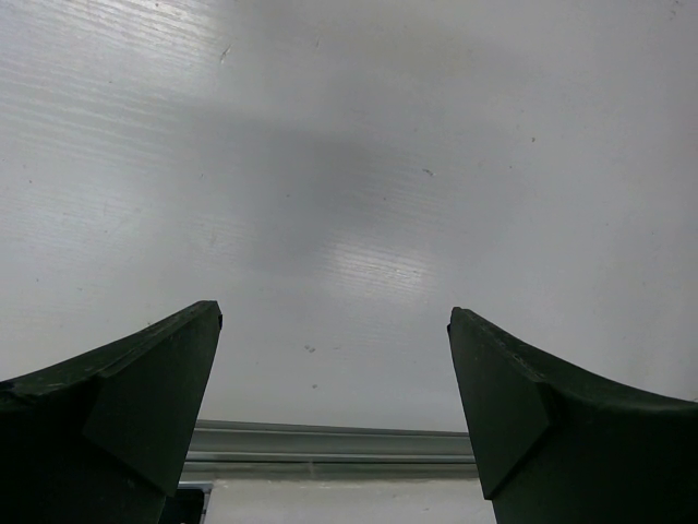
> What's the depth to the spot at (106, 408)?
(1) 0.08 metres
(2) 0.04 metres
1
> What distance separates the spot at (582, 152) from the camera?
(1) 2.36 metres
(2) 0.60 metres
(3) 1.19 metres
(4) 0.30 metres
4
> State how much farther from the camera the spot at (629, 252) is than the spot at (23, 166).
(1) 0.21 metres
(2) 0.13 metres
2
